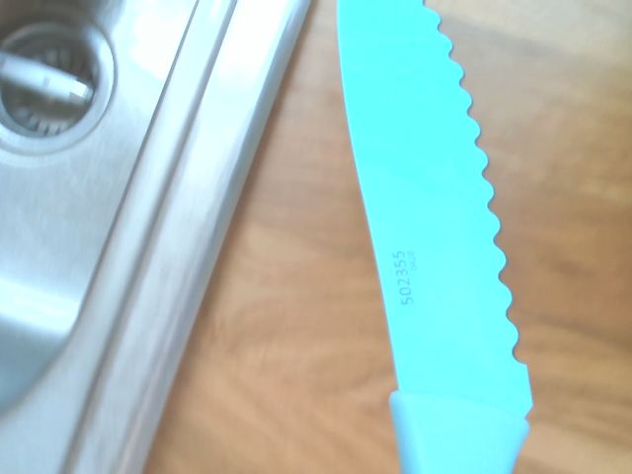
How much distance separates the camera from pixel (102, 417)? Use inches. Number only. 8.8
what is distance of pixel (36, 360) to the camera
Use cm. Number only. 22.8
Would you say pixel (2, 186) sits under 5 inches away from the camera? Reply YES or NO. NO
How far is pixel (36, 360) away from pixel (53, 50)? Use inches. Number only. 4.8
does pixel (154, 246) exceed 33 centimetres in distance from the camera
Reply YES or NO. NO
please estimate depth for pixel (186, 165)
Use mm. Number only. 230
